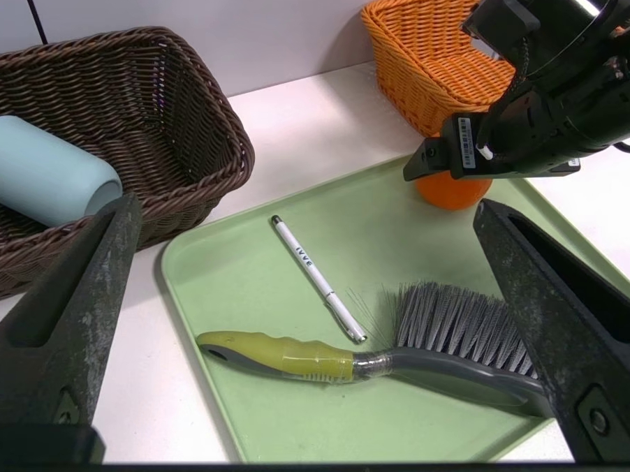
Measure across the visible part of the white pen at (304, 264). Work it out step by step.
Real size ≈ 13.6 cm
Endpoints: (271, 218), (362, 342)
Size in the image = sqrt((362 - 271)^2 + (342 - 218)^2) = 154 px
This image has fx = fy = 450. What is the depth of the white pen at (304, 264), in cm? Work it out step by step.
Distance = focal length * real size / size in the image = 450 * 13.6 / 154 = 39.7 cm
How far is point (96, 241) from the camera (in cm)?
9.9
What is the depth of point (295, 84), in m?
0.552
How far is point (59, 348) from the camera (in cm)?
7.3
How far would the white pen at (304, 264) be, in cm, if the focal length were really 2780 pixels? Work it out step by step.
Distance = focal length * real size / size in the image = 2780 * 13.6 / 154 = 245.5 cm
